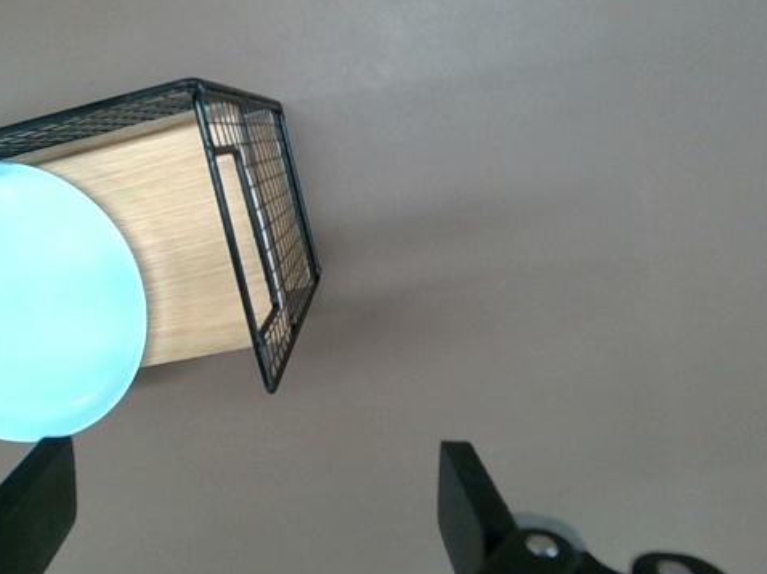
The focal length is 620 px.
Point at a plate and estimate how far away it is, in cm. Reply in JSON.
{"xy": [13, 302], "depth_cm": 41.3}
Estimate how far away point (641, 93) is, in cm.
49.1
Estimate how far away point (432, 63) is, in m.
0.507
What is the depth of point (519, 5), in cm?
49.1
